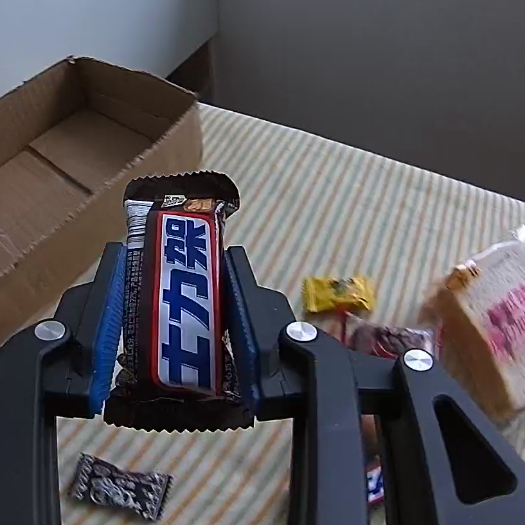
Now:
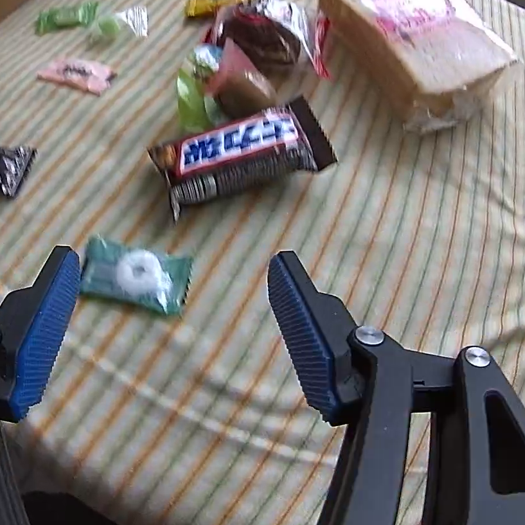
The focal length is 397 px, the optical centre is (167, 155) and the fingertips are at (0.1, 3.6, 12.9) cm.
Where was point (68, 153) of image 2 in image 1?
[205, 481]
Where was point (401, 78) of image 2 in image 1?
[498, 393]
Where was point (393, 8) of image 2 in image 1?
[503, 317]
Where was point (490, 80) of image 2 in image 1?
out of view
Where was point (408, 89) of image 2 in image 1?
[502, 403]
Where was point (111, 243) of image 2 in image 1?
out of view
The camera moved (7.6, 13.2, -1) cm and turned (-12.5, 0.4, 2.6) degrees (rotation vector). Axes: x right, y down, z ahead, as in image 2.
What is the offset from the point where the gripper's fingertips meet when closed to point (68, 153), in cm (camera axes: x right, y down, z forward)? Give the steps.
Same point in image 1: (205, 481)
Lens distortion: too large to triangulate
Depth ≈ 19.7 cm
Right of the camera = (x − centre x) × depth / focal length = (68 − 167) × 19.7 / 397 = -4.9 cm
Down from the camera = (y − centre y) × depth / focal length = (153 − 155) × 19.7 / 397 = -0.1 cm
Offset = (right, down, depth) − fingertips = (-4.9, -0.1, 19.7) − (0.1, 3.6, 12.9) = (-5.0, -3.7, 6.8) cm
Is that point where the fingertips would close? no
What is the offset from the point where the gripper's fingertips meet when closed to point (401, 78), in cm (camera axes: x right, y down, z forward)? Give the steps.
Same point in image 1: (498, 393)
Lens distortion: too large to triangulate
Depth ≈ 16.7 cm
Right of the camera ≈ 11.4 cm
Down from the camera ≈ -3.7 cm
Offset = (right, down, depth) − fingertips = (11.4, -3.7, 16.7) − (0.1, 3.6, 12.9) = (11.3, -7.3, 3.8) cm
Is that point where the fingertips would close? no
